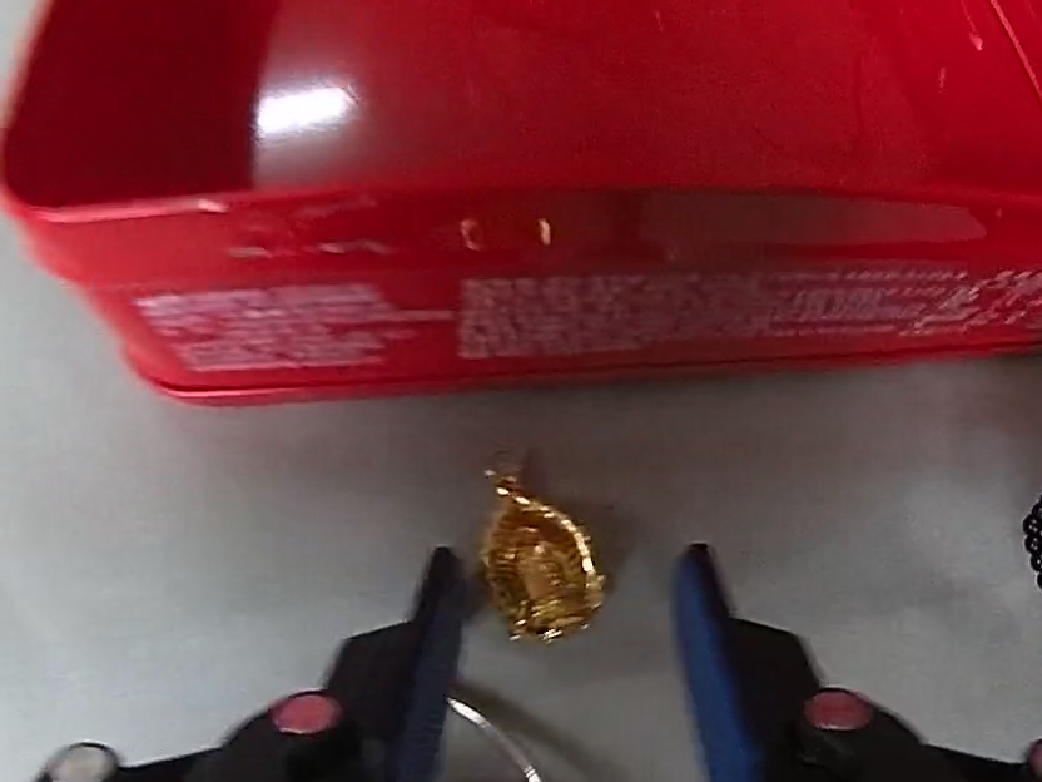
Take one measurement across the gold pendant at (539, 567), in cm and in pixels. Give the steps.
Actual span ~ 3.1 cm
Edges: (501, 469), (565, 635)
Apparent span = sqrt((565 - 501)**2 + (635 - 469)**2) = 178 px
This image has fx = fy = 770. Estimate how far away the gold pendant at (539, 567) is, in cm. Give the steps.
Distance = focal length * actual span / apparent span = 770 * 3.1 / 178 = 13.4 cm
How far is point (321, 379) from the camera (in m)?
0.131
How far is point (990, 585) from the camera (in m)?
0.145
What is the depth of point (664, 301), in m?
0.119
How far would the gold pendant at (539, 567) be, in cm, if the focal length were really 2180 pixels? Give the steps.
Distance = focal length * actual span / apparent span = 2180 * 3.1 / 178 = 38.0 cm
